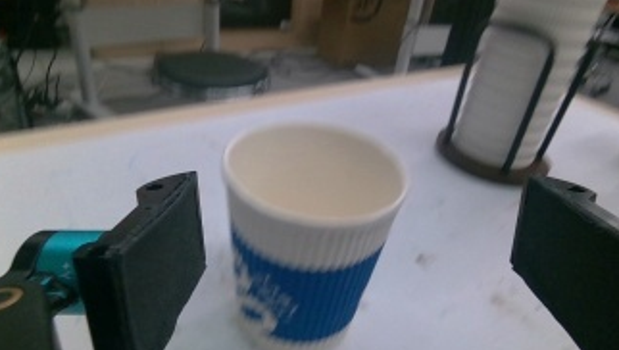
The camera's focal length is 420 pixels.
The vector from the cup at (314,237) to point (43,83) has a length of 2.08 metres.
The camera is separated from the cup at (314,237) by 0.15 metres.
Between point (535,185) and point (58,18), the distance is 2.54 metres.
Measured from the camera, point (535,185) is 0.09 metres away.
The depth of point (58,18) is 2.13 metres.
